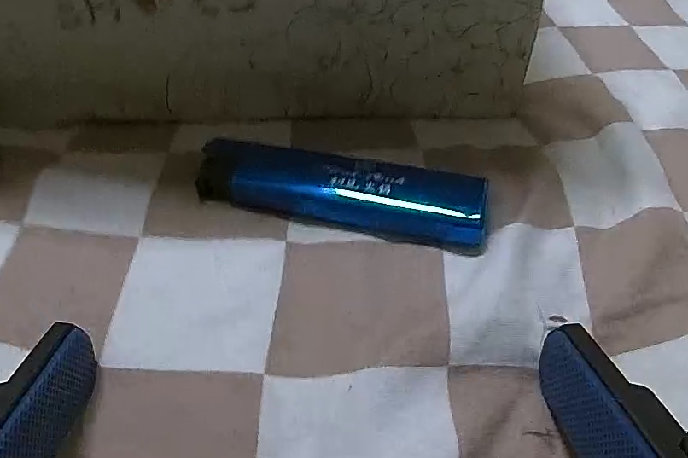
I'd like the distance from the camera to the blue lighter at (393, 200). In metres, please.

roughly 0.131 metres

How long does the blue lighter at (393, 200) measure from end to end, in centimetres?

roughly 7.8 centimetres

